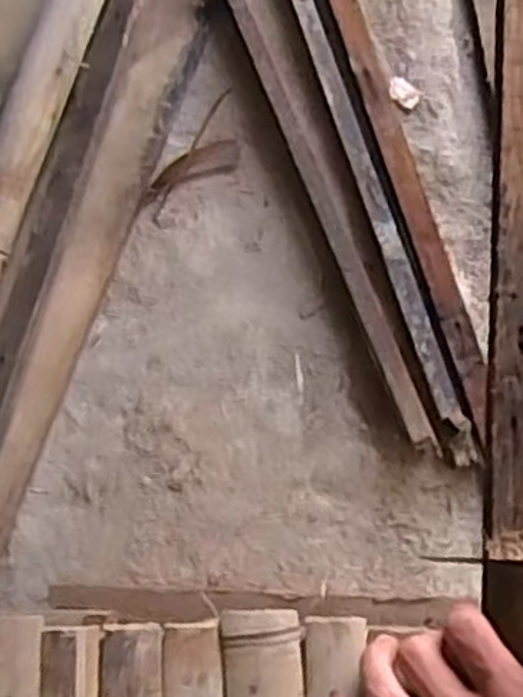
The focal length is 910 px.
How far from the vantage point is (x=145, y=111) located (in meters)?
0.99

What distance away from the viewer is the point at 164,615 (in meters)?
0.80

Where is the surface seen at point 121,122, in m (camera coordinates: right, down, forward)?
(-0.153, -0.247, 0.973)

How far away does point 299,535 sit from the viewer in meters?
0.89

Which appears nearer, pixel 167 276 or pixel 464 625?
pixel 464 625

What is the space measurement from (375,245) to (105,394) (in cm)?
31.7

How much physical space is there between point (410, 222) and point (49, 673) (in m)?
0.63

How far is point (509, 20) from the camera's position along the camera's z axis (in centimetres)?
53.9

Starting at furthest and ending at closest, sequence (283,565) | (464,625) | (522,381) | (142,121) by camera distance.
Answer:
(142,121)
(283,565)
(522,381)
(464,625)

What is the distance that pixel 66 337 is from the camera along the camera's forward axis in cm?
92.6

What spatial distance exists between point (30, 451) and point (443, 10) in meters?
0.68

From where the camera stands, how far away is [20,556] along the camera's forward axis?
2.950 ft

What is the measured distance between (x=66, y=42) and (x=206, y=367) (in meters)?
0.38

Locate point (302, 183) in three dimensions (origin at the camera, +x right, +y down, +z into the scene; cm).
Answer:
(4.4, -18.0, 97.9)

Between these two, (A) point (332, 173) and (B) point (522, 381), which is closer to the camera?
(B) point (522, 381)

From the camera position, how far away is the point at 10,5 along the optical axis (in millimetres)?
1024

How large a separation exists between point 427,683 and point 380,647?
0.03 metres

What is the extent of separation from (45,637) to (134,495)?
16.62 inches

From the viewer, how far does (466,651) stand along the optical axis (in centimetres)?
43.2

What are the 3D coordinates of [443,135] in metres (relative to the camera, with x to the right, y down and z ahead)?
(0.201, -0.236, 1.001)

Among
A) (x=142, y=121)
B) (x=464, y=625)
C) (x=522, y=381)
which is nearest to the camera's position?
(x=464, y=625)

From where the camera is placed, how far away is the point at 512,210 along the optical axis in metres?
0.51
